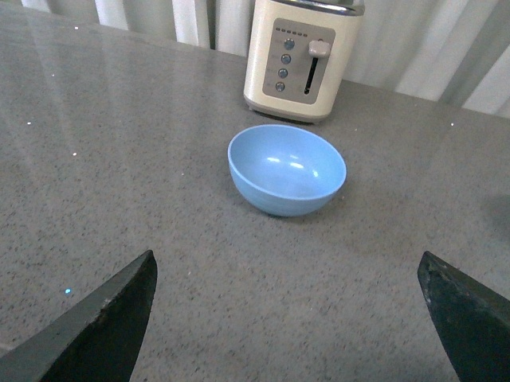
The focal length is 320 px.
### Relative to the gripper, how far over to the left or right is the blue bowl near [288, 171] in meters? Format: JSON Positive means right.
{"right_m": 0.036}

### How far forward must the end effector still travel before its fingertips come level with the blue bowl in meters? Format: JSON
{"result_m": 0.308}

